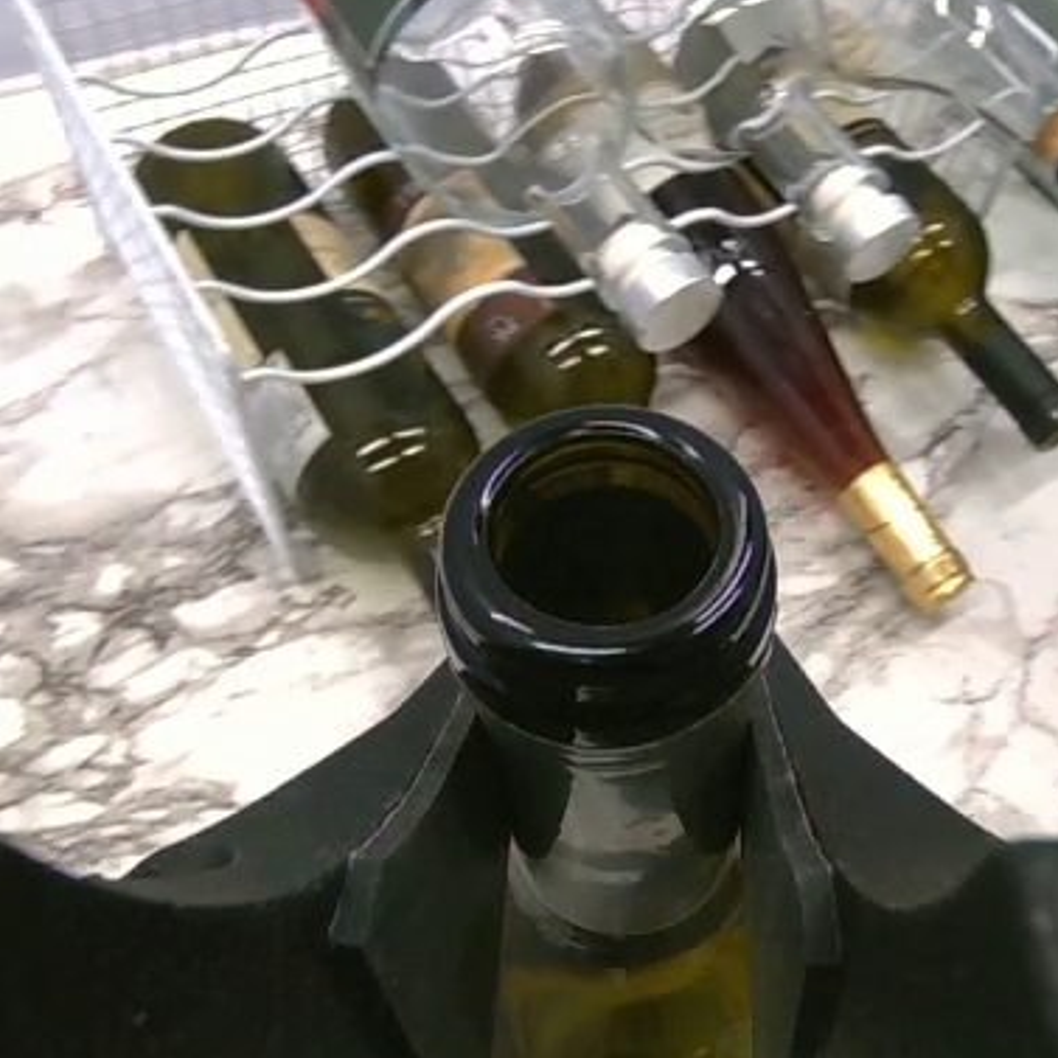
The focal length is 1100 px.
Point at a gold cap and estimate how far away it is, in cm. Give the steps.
Location: (879, 500)
Edge pixels: (862, 477), (952, 600)
Size in the image = √((952 - 862)² + (600 - 477)²) = 152 px
Actual size ≈ 6.3 cm
Depth = focal length · actual size / size in the image = 1100 · 6.3 / 152 = 45.6 cm
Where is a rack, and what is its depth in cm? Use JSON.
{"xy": [169, 35], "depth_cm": 61.5}
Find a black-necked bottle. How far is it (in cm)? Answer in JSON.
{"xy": [369, 450], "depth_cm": 40.3}
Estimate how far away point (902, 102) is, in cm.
50.2
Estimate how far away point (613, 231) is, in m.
0.366
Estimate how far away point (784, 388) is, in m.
0.482
